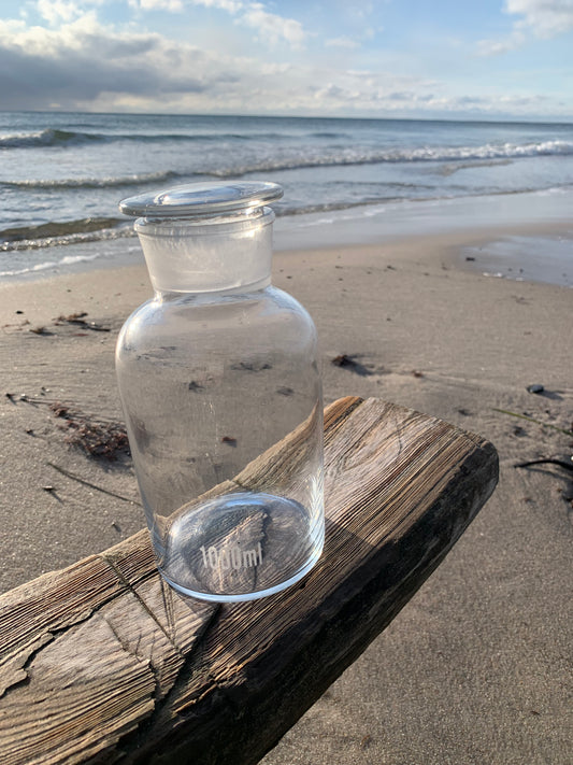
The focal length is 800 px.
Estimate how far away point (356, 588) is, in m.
0.393
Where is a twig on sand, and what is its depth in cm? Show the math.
Position in the image: (91, 484)
Opposite edges: (46, 463), (140, 506)
Apparent size = √((140 - 46)² + (506 - 463)²) = 103 px
Real size ≈ 9.0 cm
Distance = focal length · real size / apparent size = 800 · 9.0 / 103 = 69.9 cm
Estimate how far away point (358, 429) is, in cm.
53.1
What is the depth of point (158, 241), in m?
0.360
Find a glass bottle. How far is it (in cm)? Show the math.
Position in the image: (223, 396)
Opposite edges: (200, 186), (242, 599)
Apparent size = √((242 - 200)² + (599 - 186)²) = 415 px
Real size ≈ 21.0 cm
Distance = focal length · real size / apparent size = 800 · 21.0 / 415 = 40.5 cm
